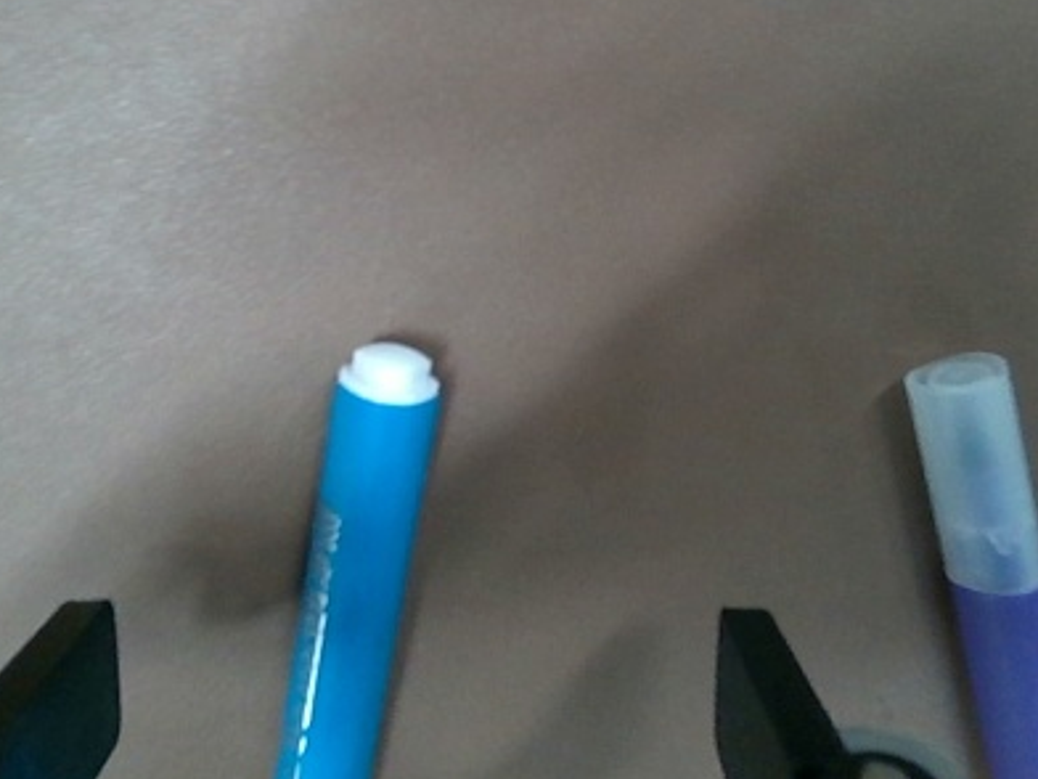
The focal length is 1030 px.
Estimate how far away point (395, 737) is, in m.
0.177
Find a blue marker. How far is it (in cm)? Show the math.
Location: (379, 438)
Endpoints: (303, 611), (399, 629)
Size in pixels = sqrt((399 - 303)^2 + (629 - 611)^2) = 98 px
True size ≈ 1.6 cm
Distance from the camera = focal length * true size / size in pixels = 1030 * 1.6 / 98 = 16.8 cm
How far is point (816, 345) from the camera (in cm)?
16.7
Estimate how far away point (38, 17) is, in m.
0.156
